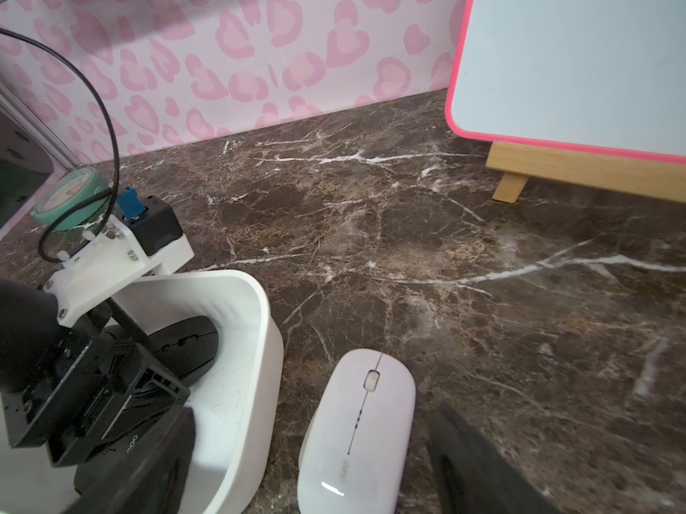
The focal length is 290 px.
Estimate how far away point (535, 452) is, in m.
0.17
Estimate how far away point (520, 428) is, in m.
0.18
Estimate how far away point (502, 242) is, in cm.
25.1
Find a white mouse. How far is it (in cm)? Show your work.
Pixel: (356, 440)
Endpoints: (309, 426), (407, 444)
Apparent span = √((407 - 309)² + (444 - 426)²) = 100 px
True span ≈ 6.0 cm
Distance from the camera = focal length × true span / apparent span = 290 × 6.0 / 100 = 17.4 cm
